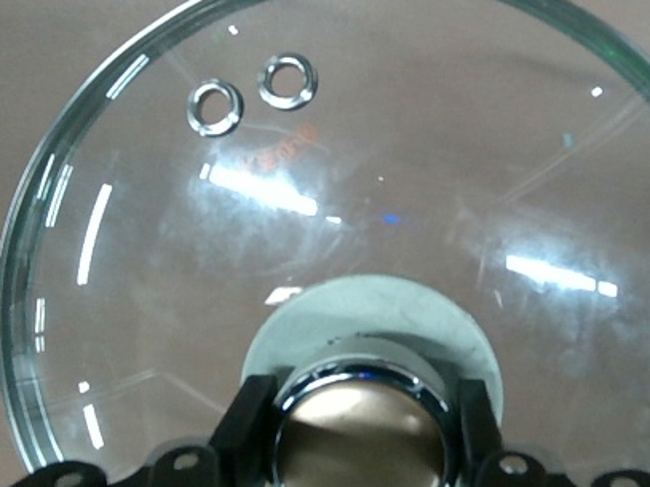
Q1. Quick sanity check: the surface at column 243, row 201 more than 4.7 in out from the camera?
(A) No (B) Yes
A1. B

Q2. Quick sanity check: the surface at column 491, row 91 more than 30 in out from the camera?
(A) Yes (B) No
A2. B

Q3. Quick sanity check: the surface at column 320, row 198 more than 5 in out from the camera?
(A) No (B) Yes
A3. B

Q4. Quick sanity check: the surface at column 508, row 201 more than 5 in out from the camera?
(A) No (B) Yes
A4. B

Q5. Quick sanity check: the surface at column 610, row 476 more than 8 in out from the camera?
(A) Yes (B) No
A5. B

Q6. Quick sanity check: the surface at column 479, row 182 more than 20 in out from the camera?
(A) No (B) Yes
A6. A

